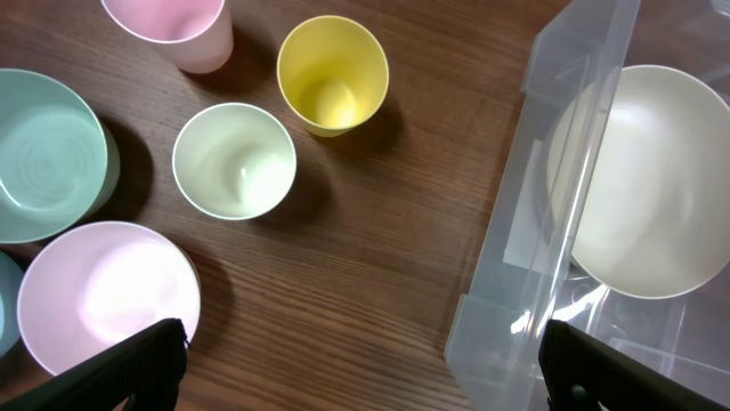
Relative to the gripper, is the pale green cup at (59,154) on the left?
Yep

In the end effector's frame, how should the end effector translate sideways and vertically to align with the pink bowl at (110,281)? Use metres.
0.211 to the left; 0.117 down

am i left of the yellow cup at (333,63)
Nope

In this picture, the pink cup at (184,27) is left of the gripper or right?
left

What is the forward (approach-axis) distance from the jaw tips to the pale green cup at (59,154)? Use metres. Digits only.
0.216

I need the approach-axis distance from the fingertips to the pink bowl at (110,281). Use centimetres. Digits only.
17.4

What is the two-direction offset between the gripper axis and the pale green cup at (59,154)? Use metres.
0.249 to the left; 0.022 down

